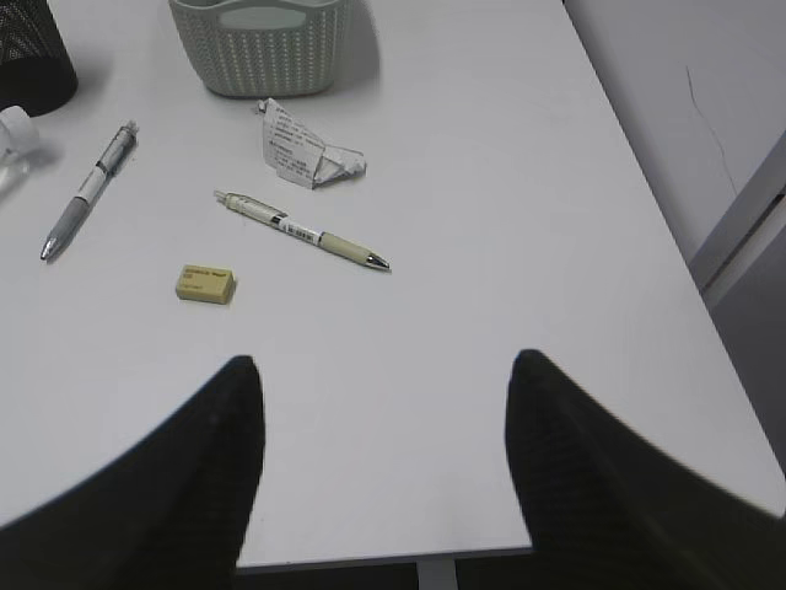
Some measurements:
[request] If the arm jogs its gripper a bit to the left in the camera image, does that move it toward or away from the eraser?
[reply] Toward
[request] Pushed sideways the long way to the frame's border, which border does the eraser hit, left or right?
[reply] Right
